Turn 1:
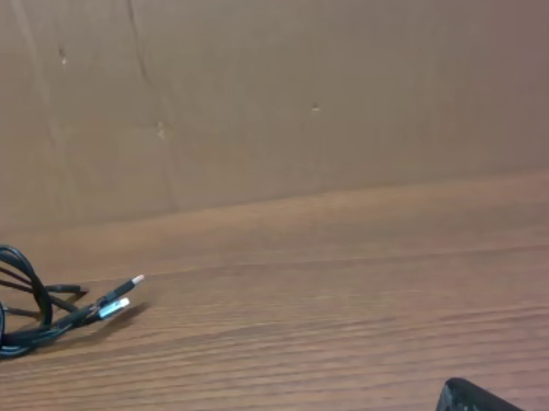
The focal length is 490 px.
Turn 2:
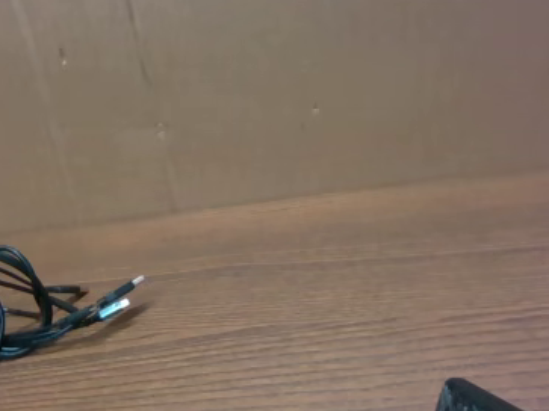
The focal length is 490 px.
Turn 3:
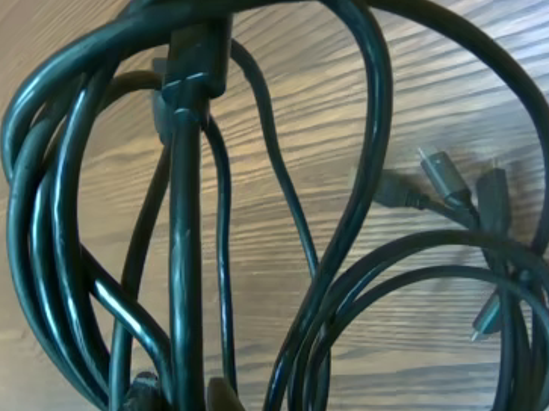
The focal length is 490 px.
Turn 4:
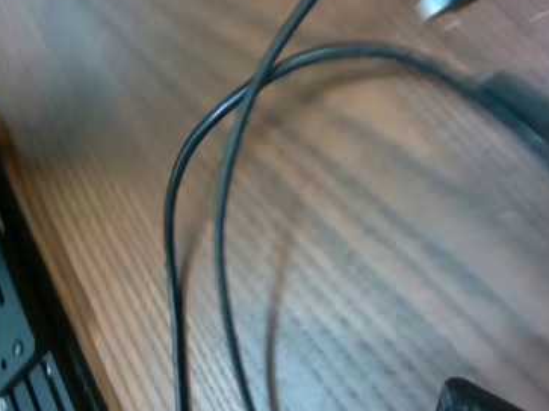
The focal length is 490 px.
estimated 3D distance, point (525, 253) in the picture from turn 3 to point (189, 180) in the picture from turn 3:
0.162 m.
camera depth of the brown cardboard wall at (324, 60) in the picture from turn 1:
0.571 m.
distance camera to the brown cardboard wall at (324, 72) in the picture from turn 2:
0.577 m.
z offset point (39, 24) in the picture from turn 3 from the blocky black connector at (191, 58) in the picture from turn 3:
0.403 m.
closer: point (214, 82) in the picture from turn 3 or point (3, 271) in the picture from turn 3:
Point (214, 82) in the picture from turn 3.
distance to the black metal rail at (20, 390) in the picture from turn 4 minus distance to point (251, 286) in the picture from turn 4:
0.051 m.
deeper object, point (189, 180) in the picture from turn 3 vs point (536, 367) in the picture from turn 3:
Point (536, 367) in the picture from turn 3.
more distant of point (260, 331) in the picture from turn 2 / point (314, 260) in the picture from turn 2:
Point (314, 260) in the picture from turn 2.
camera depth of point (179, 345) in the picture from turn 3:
0.077 m.
